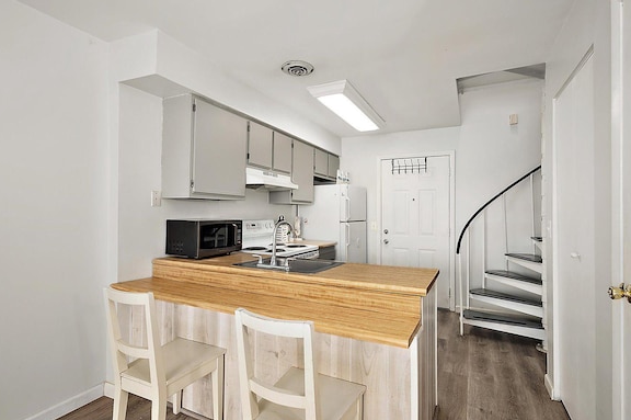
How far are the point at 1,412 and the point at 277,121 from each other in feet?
9.55

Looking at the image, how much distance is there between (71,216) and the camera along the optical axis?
6.99ft

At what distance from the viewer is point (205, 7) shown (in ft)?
6.11

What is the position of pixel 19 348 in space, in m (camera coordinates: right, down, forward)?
(-1.73, 0.81, 1.87)

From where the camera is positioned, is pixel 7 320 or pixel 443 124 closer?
pixel 7 320

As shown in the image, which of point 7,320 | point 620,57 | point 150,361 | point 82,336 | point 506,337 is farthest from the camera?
point 506,337

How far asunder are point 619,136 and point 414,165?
3.27 metres

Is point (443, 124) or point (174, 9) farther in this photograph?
point (443, 124)

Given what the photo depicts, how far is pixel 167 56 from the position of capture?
221 centimetres

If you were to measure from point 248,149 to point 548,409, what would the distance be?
306 cm

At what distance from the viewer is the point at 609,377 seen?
1282 mm

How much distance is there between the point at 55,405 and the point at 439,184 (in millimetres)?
4315

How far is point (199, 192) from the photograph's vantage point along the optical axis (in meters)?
2.51

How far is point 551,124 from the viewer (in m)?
2.14

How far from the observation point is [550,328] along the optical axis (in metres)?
2.16

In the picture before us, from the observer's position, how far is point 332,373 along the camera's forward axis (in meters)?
1.56

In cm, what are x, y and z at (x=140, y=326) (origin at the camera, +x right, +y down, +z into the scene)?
(-123, 82, 224)

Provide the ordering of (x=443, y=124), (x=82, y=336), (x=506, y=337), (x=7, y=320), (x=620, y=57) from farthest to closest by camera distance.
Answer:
(x=443, y=124) → (x=506, y=337) → (x=82, y=336) → (x=7, y=320) → (x=620, y=57)

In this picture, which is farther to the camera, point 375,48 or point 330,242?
point 330,242

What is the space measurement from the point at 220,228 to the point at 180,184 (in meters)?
0.53

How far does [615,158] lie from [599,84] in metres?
0.42

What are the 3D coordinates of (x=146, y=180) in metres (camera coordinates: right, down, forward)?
(-1.30, -0.23, 2.46)

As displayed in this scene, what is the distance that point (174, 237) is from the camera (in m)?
2.61
